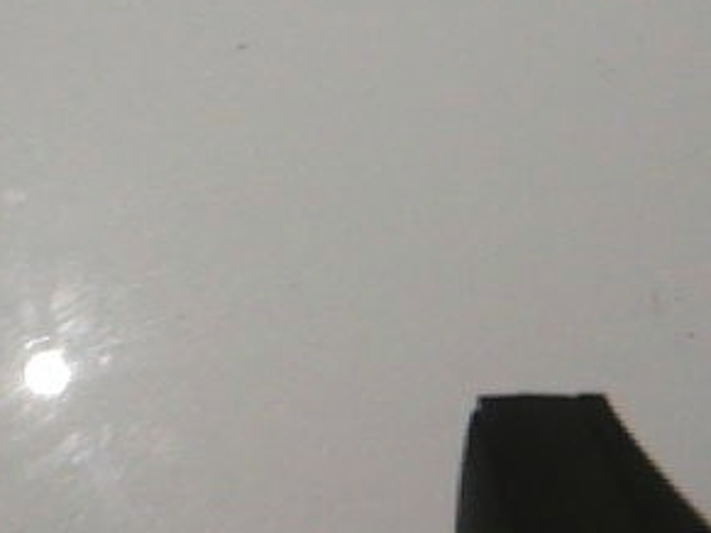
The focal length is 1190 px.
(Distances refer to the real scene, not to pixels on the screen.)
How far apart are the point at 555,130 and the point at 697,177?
6.2cm

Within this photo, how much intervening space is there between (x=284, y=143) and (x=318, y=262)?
6.4 cm

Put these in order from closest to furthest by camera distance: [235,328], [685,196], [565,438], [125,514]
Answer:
[565,438] < [125,514] < [235,328] < [685,196]

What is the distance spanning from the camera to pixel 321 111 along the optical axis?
54.0 cm

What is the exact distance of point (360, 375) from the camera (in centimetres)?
47.5

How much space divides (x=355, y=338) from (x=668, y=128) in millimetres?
175

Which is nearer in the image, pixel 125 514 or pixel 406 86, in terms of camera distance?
pixel 125 514

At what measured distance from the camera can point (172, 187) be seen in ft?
1.694

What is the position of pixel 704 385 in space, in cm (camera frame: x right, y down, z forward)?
(13.3, 4.5, 47.9)

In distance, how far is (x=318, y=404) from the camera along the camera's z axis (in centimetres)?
46.8

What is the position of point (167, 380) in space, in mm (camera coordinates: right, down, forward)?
(-74, 45, 470)

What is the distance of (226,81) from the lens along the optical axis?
0.547 m

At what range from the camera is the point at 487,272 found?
501 mm

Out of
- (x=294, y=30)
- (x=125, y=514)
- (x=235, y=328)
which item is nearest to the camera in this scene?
(x=125, y=514)

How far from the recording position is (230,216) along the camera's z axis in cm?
51.0

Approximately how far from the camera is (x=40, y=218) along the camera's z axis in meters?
0.505

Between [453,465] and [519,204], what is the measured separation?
12.2 cm

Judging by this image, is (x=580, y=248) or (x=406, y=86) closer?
(x=580, y=248)

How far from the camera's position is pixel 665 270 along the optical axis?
0.505 meters

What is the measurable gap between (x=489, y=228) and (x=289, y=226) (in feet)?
0.277

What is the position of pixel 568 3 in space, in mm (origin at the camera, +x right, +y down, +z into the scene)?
(101, -126, 579)

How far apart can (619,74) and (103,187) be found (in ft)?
0.786

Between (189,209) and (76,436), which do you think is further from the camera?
(189,209)
